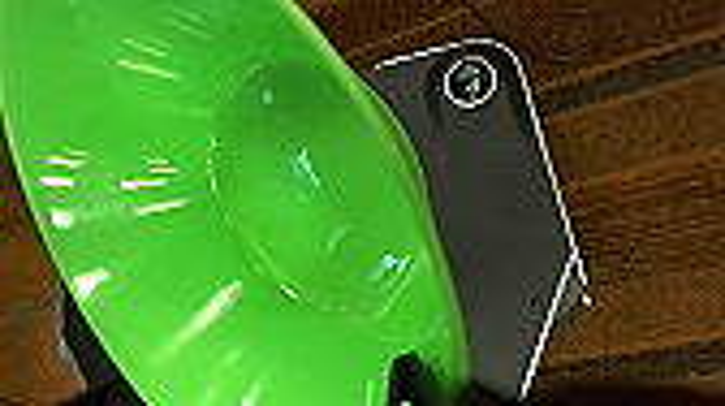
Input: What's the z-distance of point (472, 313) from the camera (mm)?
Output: It's 412 millimeters away.
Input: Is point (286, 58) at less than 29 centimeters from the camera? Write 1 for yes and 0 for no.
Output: 1
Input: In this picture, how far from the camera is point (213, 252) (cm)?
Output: 18.9 centimeters, roughly.
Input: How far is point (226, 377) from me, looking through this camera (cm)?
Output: Somewhere near 17.7 centimeters.
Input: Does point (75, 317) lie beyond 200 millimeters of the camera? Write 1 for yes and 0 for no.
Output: 1
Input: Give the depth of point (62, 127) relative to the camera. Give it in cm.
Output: Depth: 16.8 centimeters.
